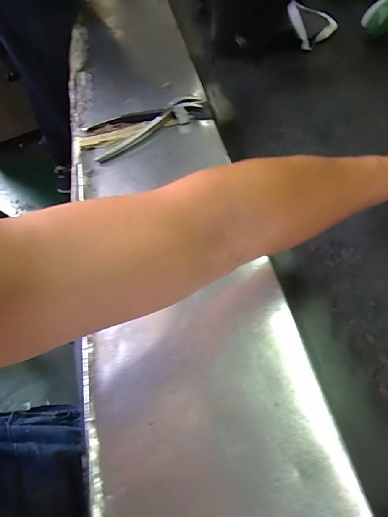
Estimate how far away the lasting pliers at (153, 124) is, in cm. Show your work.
Opposite edges: (80, 149), (205, 101)
Physical span parallel to the image plane: about 22.4 cm
Span in pixels = sqrt((205 - 80)^2 + (149 - 101)^2) = 134 px
Focal length: about 330 px
Distance from the camera = focal length * physical span / span in pixels = 330 * 22.4 / 134 = 55.2 cm
